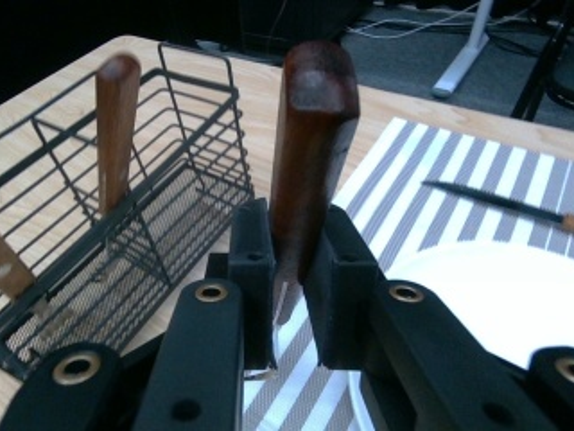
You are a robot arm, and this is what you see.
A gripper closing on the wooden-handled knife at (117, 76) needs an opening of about 0.014m.
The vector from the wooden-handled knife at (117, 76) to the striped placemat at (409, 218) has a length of 0.271m.
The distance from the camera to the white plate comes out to 0.264m.
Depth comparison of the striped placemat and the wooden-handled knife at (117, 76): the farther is the striped placemat.
